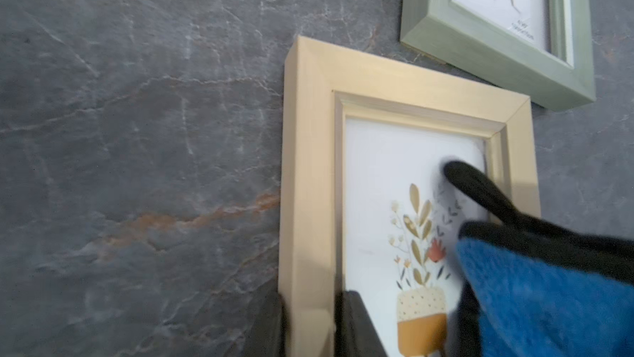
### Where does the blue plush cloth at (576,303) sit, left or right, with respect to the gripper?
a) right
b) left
a)

